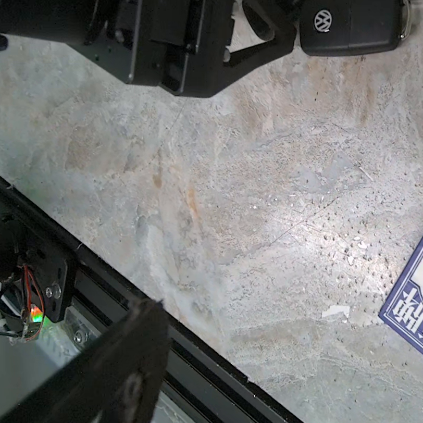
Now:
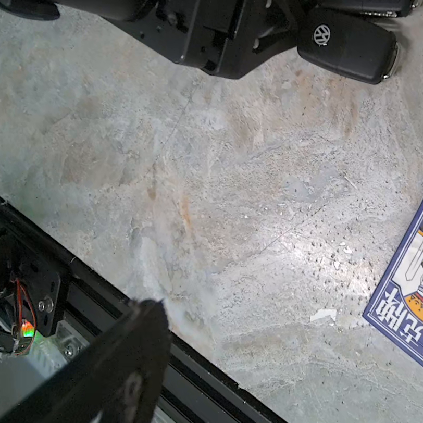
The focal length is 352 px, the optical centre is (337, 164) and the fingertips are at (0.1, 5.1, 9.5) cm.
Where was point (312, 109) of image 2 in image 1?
[325, 95]
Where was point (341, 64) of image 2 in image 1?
[358, 45]
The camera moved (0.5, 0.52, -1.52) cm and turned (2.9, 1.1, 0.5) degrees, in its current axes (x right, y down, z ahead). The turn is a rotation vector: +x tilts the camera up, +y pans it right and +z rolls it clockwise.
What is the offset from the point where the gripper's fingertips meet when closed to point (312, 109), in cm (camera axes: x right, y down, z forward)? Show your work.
Match in image 1: (325, 95)
Lens distortion: small
With the camera's turn undone = (325, 95) rotated by (-2.9, -1.1, -0.5) degrees = (318, 113)
Parallax in x = 318 - 312 = 6 px, too small to triangulate
Depth ≈ 25.1 cm
Right of the camera ≈ -1.8 cm
Down from the camera ≈ -3.6 cm
From the fingertips = (right, down, depth) - fingertips = (-1.8, -3.6, 25.1) - (0.1, 5.1, 9.5) = (-1.9, -8.7, 15.6) cm
Between the fingers? no
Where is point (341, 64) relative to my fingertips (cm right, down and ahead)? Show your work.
Match in image 1: (358, 45)
Lens distortion: small
With the camera's turn undone = (358, 45) rotated by (-2.9, -1.1, -0.5) degrees = (350, 64)
Parallax in x = 350 - 341 = 9 px, too small to triangulate
Depth ≈ 22.7 cm
Right of the camera ≈ 0.3 cm
Down from the camera ≈ -6.0 cm
From the fingertips = (right, down, depth) - fingertips = (0.3, -6.0, 22.7) - (0.1, 5.1, 9.5) = (0.2, -11.1, 13.2) cm
Between the fingers? no
